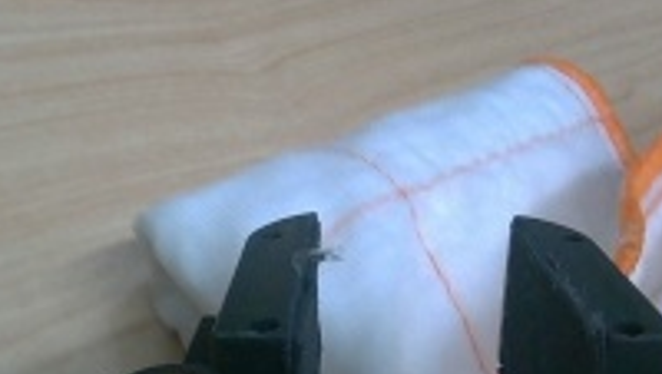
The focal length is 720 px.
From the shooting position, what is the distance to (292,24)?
23.2 centimetres

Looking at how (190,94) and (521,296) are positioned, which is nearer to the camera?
(521,296)

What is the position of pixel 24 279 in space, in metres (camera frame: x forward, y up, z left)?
(0.148, -0.019, 0.063)

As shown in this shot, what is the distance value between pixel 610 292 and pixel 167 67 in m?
0.150

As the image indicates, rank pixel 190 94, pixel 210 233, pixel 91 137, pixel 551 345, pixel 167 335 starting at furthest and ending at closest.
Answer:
pixel 190 94 → pixel 91 137 → pixel 167 335 → pixel 210 233 → pixel 551 345

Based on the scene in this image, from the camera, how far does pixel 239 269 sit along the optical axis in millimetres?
89

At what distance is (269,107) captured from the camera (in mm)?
204

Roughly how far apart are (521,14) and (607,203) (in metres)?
0.122

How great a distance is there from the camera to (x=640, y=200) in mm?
148

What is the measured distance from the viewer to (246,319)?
0.076 metres

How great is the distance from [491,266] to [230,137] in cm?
8.0

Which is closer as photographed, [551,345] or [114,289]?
[551,345]

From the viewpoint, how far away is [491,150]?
171 mm

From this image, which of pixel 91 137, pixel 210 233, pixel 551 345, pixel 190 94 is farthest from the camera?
pixel 190 94

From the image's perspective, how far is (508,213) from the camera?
0.528 ft

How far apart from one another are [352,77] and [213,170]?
62 millimetres

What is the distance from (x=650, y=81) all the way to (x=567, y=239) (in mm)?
212

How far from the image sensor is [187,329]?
5.52 inches

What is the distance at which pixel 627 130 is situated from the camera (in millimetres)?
254

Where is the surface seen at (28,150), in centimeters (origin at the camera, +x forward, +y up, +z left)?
(17.0, 0.8, 7.0)

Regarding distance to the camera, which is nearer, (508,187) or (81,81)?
(508,187)

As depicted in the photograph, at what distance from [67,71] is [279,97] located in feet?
0.185

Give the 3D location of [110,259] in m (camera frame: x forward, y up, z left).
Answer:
(0.157, -0.016, 0.048)
